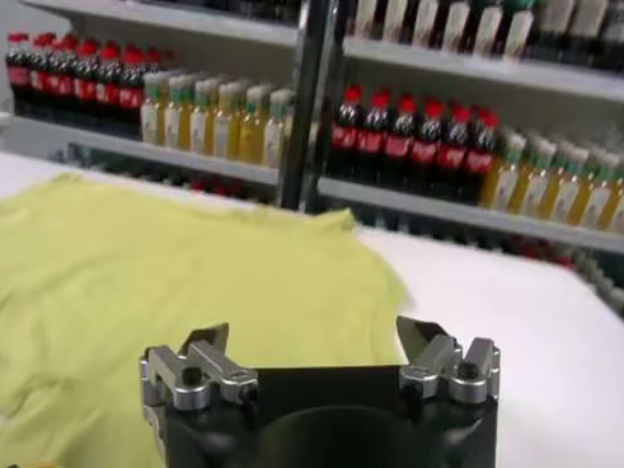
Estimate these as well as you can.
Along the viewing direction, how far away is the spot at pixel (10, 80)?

1.233 m.

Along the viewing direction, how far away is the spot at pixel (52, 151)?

1.454 m.

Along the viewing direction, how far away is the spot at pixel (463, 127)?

1.084 m.

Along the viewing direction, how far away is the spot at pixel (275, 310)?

0.413 m.

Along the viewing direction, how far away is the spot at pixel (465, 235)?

1.343 m.

